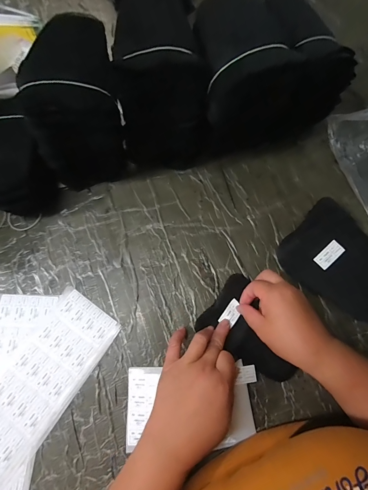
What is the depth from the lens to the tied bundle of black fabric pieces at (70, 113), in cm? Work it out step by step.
Opposite edges: (54, 16), (85, 188)
True span across the view ≈ 25.0 cm
Apparent span = √((85 - 54)² + (188 - 16)²) = 175 px
Focal length ≈ 270 px
Depth = focal length × true span / apparent span = 270 × 25.0 / 175 = 38.6 cm
